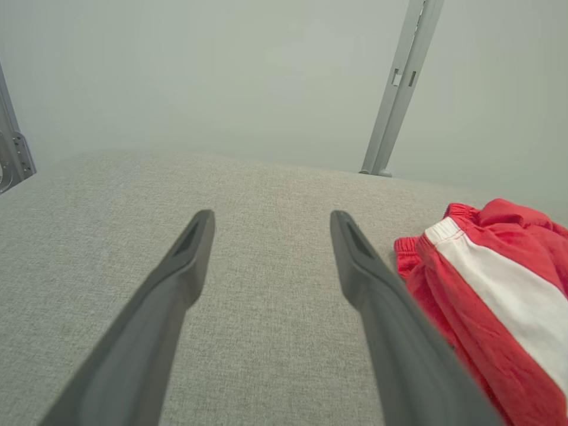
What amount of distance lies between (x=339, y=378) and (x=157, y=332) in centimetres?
16.8

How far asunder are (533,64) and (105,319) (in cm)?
96.7

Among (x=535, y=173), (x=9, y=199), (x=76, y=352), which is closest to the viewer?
(x=76, y=352)

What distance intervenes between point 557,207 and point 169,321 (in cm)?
61.9

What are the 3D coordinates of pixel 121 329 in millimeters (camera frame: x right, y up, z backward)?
(-35, -25, -60)

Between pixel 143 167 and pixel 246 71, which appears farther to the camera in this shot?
pixel 246 71

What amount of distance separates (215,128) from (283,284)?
604 mm

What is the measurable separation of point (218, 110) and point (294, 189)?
0.447m

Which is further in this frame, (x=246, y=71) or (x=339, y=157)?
(x=339, y=157)

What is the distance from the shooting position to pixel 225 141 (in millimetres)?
767

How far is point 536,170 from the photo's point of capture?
83.0cm

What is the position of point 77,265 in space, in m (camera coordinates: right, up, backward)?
(-0.179, -0.046, -0.236)

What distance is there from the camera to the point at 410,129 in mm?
770

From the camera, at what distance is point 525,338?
160 millimetres

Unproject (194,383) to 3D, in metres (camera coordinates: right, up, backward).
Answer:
(-0.056, -0.108, -0.179)

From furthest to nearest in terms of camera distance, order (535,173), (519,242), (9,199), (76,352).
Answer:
(535,173) > (9,199) > (519,242) > (76,352)

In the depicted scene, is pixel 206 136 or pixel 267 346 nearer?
pixel 267 346

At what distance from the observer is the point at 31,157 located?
77.8cm

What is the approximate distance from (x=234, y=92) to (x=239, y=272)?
575 mm

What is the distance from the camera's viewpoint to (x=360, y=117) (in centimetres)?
74.3

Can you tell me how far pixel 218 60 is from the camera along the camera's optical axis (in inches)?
25.91

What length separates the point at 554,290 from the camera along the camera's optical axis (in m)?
0.170

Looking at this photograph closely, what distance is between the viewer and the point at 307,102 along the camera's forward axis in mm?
718
